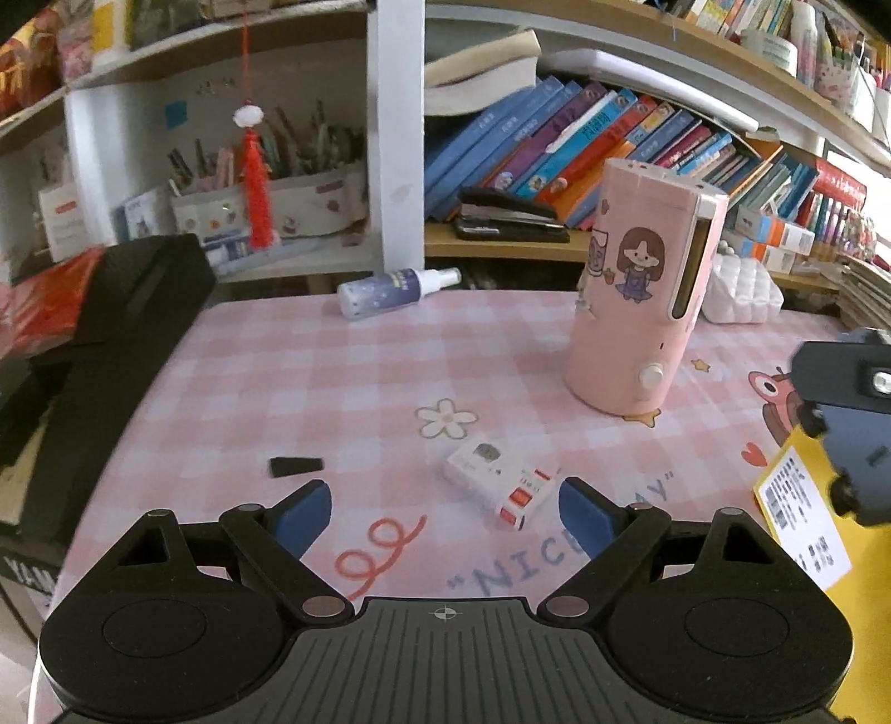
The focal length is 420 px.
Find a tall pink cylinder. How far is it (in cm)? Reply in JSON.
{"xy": [640, 301], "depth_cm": 22.3}
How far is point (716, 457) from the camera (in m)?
0.245
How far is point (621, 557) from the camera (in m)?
0.072
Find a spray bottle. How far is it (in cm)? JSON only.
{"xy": [389, 284], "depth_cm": 35.9}
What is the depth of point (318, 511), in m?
0.122
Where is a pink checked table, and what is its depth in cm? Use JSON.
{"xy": [312, 378], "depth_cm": 29.9}
